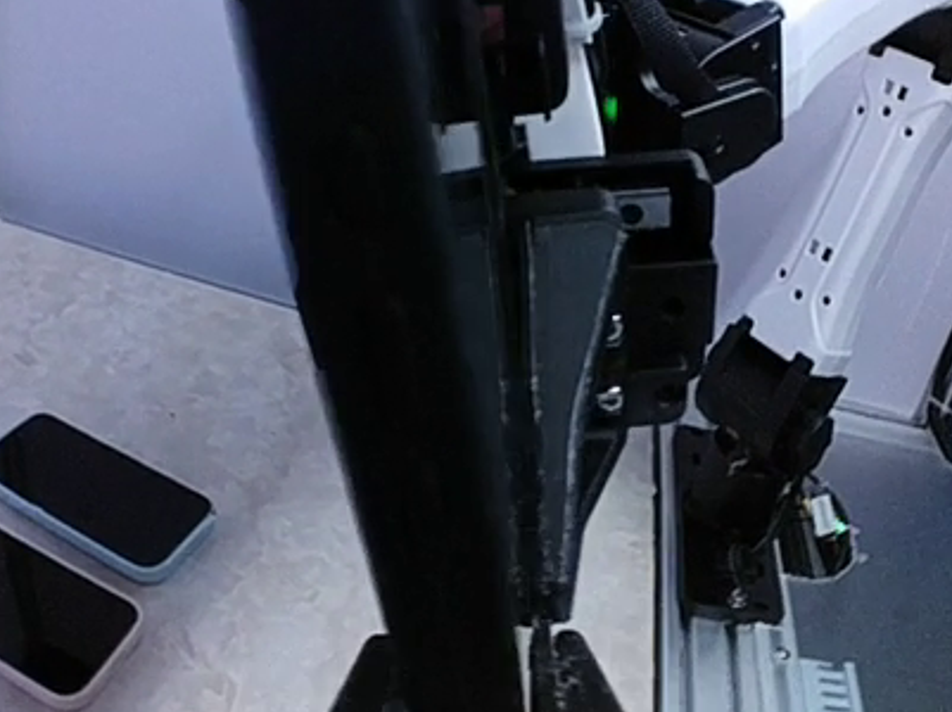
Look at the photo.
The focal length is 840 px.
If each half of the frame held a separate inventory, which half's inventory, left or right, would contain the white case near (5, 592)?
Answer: Left.
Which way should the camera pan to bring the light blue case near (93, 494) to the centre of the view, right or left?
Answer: Left.
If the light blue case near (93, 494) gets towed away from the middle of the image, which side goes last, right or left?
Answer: Right.
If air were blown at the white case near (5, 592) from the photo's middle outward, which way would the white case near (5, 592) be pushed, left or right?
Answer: Left.
